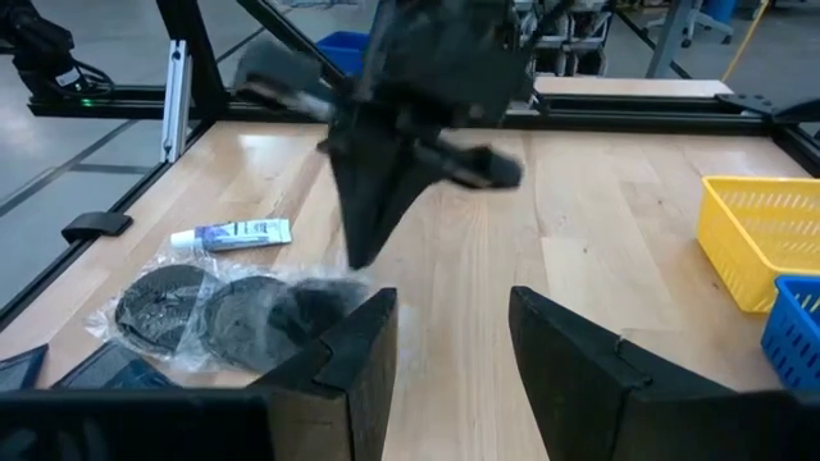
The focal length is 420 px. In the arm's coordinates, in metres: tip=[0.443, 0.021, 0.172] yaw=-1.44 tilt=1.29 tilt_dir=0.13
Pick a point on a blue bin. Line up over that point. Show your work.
Blue bin: at (789, 341)
Going straight down, the gripper lands: below the image
Error right in the image ≈ 0.218 m
Error up in the image ≈ 0.085 m
Image right, in the arm's axes = (cos(yaw), sin(yaw)) = (cos(-1.44), sin(-1.44)) = (0.130, -0.991)
Image up, in the arm's axes = (-sin(yaw), cos(yaw)) = (0.991, 0.130)
Move = error right · image right + error up · image up = 0.218 · (0.130, -0.991) + 0.085 · (0.991, 0.130) = (0.113, -0.205) m
Goal = tip + move = (0.443, 0.021) + (0.113, -0.205) = (0.556, -0.184) m
Distance to move = √(0.113² + (-0.205)²) = 0.234 m
Already lined up (within 0.02 m)? 0.234 ≥ 0.02, so no
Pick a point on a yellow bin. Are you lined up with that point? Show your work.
Yellow bin: at (759, 223)
Going straight down, the gripper lands: below the image
Error right in the image ≈ 0.290 m
Error up in the image ≈ 0.216 m
Image right, in the arm's axes = (cos(yaw), sin(yaw)) = (cos(-1.44), sin(-1.44)) = (0.130, -0.991)
Image up, in the arm's axes = (-sin(yaw), cos(yaw)) = (0.991, 0.130)
Move = error right · image right + error up · image up = 0.290 · (0.130, -0.991) + 0.216 · (0.991, 0.130) = (0.252, -0.259) m
Goal = tip + move = (0.443, 0.021) + (0.252, -0.259) = (0.695, -0.238) m
Distance to move = √(0.252² + (-0.259)²) = 0.361 m
Lined up (within 0.02 m)? 0.361 ≥ 0.02, so no
